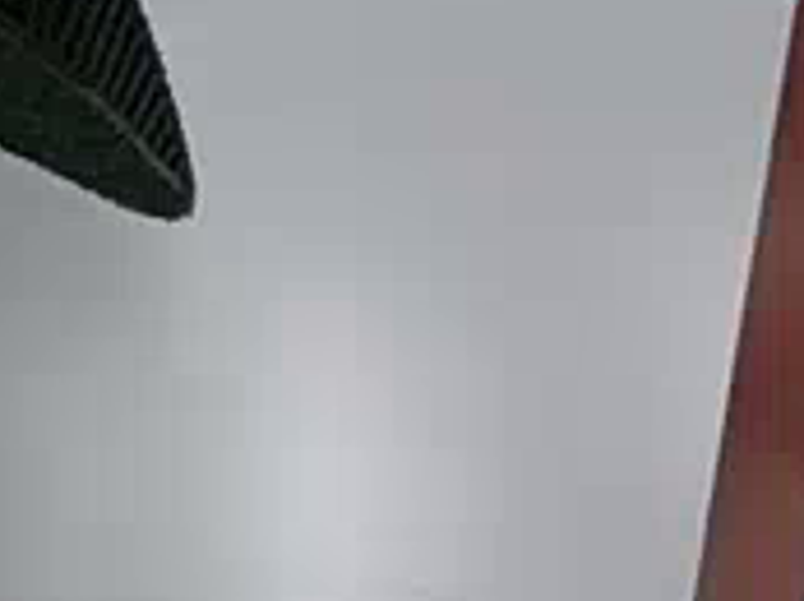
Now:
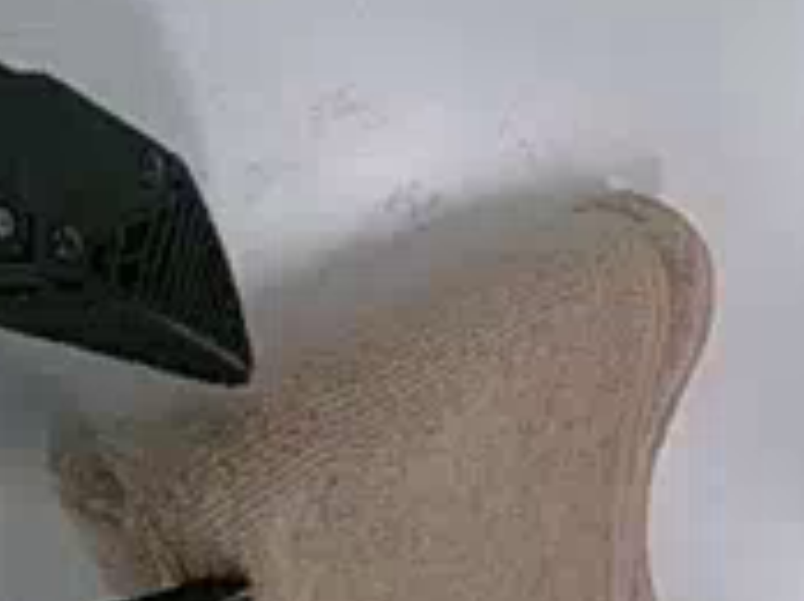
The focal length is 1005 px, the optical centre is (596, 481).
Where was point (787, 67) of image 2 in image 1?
out of view
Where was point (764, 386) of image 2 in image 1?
out of view
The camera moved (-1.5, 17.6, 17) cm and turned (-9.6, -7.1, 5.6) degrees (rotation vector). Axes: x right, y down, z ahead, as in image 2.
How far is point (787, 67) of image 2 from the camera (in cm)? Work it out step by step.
In image 1: out of view, so can't triangulate
Depth by eye ≈ 35.8 cm
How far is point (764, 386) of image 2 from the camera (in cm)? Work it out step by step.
In image 1: out of view, so can't triangulate
Depth by eye ≈ 42.8 cm
